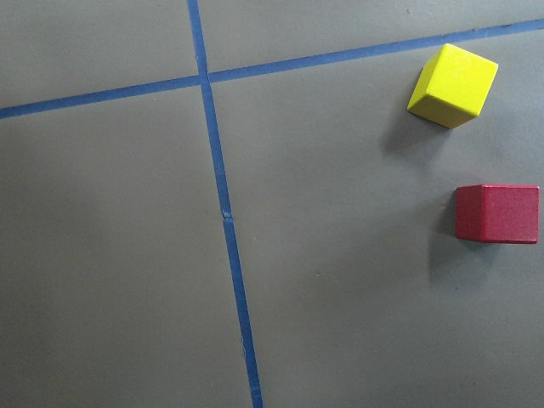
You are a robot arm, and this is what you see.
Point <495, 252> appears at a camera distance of 38 cm.
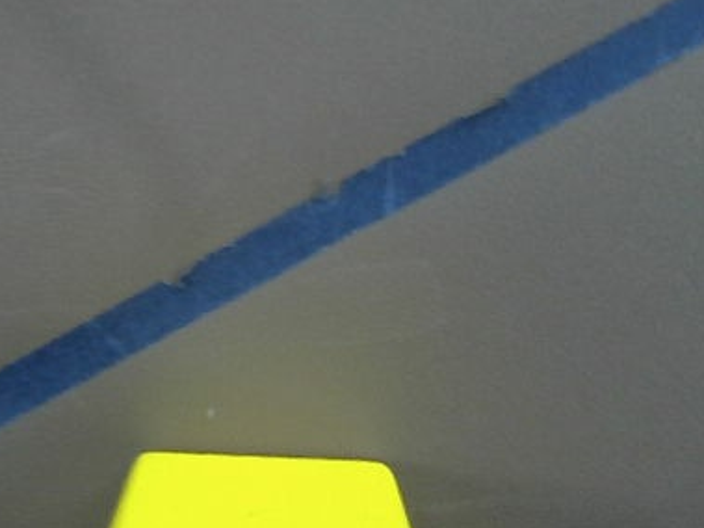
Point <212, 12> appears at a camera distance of 15 cm.
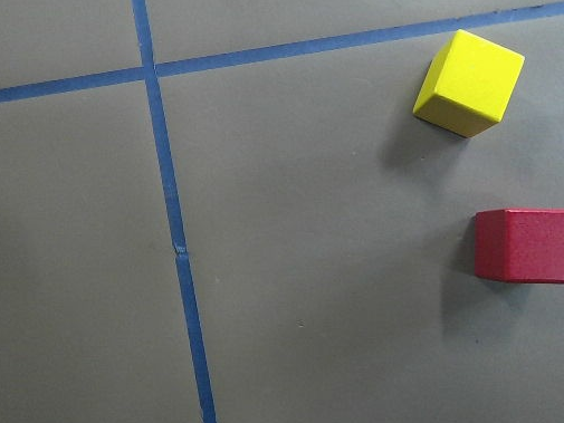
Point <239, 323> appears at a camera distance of 38 cm.
